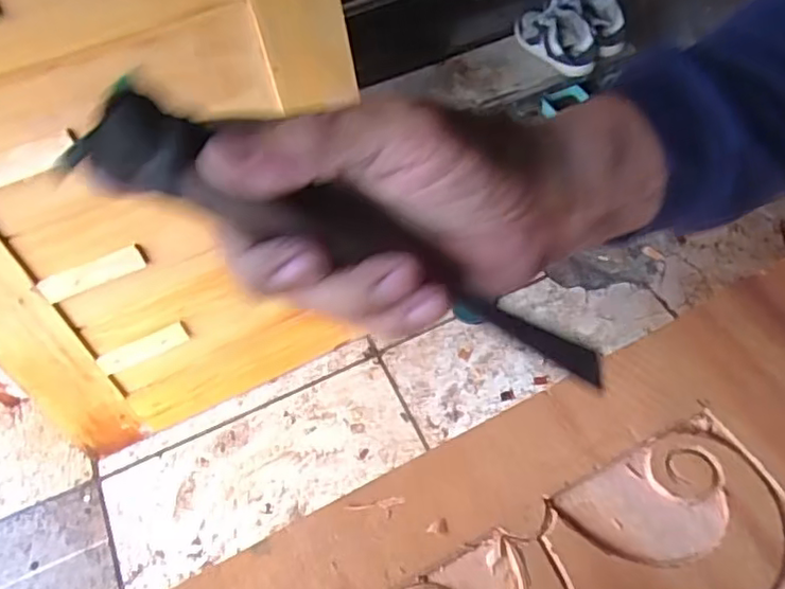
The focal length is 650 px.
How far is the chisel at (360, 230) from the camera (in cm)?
24.2
